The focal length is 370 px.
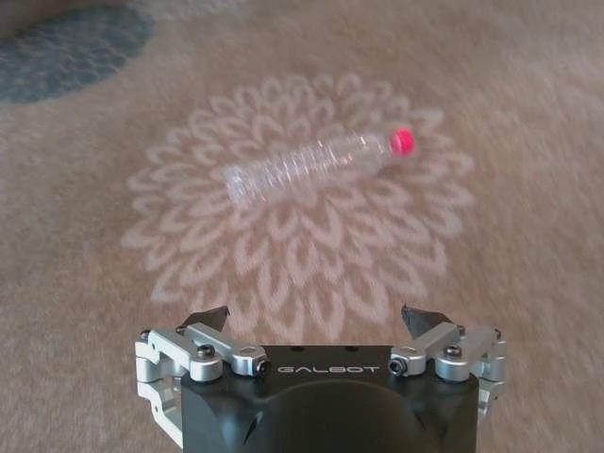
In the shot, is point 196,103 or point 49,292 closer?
point 49,292

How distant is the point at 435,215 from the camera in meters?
0.430

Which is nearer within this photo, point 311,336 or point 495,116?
point 311,336

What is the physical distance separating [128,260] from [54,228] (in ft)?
0.430

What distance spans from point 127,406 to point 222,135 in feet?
1.230

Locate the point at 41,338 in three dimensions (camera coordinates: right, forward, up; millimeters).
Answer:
(-279, 397, -118)

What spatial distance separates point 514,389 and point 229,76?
1.968 ft

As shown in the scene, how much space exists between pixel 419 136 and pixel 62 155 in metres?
0.536

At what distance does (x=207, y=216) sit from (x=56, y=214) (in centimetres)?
21.7

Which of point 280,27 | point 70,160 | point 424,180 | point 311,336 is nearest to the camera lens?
point 311,336

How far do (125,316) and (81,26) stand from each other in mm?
745

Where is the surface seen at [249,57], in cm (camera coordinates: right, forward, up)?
(-8.7, 66.7, 31.3)

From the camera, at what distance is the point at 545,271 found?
14.79 inches

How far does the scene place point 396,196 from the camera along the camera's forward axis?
453 millimetres

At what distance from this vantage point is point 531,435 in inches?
11.74

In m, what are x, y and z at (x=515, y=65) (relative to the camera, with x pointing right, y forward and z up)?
(0.339, 0.569, 0.255)

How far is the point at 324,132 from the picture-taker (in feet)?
1.744

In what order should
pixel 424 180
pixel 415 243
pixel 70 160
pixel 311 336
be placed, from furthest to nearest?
1. pixel 70 160
2. pixel 424 180
3. pixel 415 243
4. pixel 311 336

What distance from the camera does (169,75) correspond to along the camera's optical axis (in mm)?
664

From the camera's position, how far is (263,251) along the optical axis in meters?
0.430

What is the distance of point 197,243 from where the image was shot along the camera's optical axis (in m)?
0.446

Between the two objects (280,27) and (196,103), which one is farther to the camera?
(280,27)

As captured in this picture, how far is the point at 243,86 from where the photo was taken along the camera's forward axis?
0.619m
